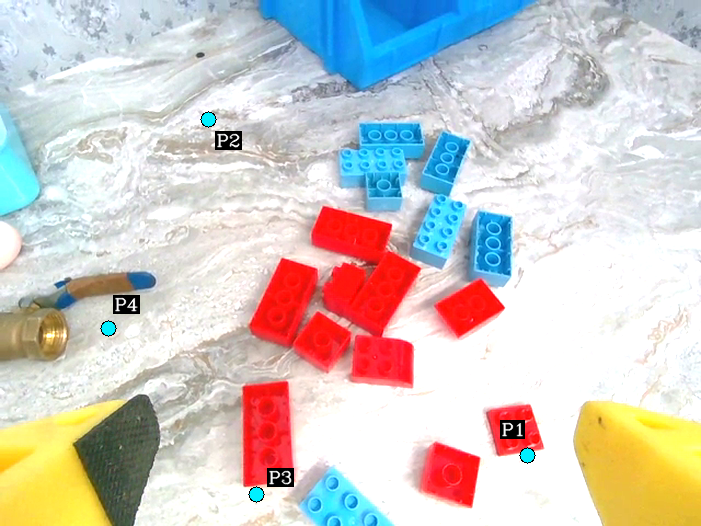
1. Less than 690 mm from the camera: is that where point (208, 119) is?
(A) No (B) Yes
B
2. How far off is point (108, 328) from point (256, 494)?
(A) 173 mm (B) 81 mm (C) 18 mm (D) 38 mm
A
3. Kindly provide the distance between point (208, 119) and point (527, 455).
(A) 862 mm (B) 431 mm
B
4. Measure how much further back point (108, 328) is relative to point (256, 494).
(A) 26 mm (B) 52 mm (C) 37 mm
B
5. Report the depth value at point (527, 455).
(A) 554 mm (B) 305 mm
B
